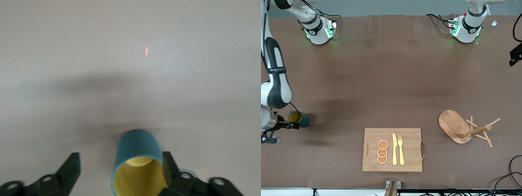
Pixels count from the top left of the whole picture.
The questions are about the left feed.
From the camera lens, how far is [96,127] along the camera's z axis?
274 millimetres

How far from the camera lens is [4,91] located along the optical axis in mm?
262

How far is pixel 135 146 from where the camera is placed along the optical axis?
0.224 metres

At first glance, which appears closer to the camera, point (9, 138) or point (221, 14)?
point (221, 14)

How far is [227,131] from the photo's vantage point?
0.278 m

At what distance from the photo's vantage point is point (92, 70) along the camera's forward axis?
0.845 feet

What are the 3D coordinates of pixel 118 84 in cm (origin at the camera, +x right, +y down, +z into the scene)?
(-2.2, -2.3, 26.2)

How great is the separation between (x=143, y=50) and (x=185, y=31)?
7.2 cm

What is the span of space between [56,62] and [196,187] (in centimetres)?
25.3

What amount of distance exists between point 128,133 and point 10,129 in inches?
8.12

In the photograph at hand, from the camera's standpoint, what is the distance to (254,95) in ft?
0.878

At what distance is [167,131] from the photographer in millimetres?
277

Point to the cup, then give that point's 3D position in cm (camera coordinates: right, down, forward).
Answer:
[136,161], at (1.0, 11.4, 28.6)

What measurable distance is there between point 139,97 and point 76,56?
121mm

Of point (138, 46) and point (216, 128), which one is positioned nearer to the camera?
point (138, 46)

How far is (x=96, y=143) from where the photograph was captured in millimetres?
279

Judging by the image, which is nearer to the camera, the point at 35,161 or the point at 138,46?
the point at 138,46

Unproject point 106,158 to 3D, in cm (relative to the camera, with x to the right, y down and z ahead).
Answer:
(-4.6, 10.8, 28.4)
